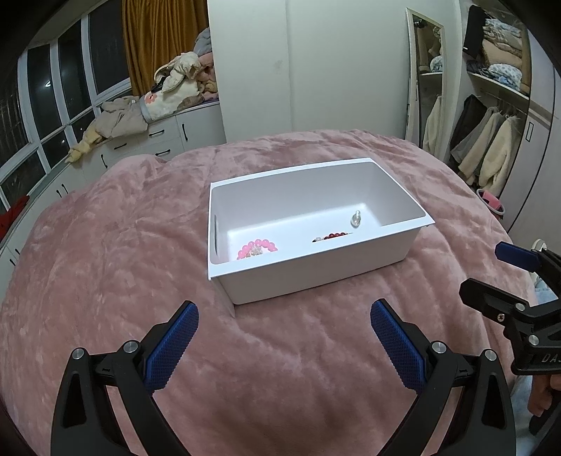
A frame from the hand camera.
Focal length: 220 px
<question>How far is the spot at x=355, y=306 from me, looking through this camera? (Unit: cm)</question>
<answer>The spot at x=355, y=306 sits about 27.5 centimeters away.</answer>
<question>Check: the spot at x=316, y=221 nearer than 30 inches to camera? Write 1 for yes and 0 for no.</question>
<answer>1</answer>
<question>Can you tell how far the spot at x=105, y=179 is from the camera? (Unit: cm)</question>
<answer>47.3 centimeters, roughly.</answer>
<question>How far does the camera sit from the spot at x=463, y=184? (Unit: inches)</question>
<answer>It's about 16.2 inches away.</answer>
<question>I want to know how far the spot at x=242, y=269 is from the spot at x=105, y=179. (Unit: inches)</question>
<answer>Around 24.0 inches, point to point.</answer>
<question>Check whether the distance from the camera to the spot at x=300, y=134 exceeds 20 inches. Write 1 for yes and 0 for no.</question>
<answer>1</answer>
